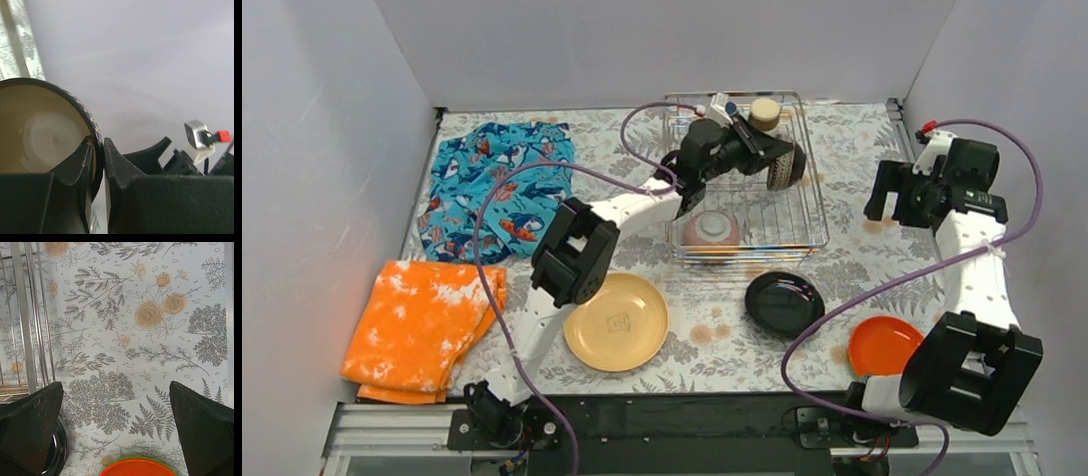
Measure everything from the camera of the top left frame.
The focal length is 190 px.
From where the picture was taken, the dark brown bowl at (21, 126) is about 159mm away.
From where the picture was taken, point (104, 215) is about 660mm away.
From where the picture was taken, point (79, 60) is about 485mm away.
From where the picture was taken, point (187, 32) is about 452mm away.
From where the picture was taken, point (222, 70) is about 474mm away.
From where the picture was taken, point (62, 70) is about 495mm away.
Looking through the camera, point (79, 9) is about 450mm away.
